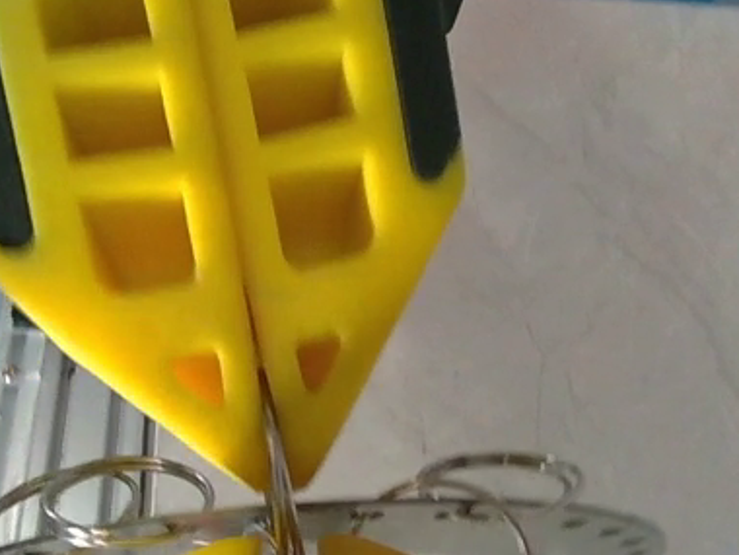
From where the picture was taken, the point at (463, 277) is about 51 cm away.
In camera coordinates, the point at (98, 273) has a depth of 7 cm.
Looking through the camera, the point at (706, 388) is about 50 cm away.
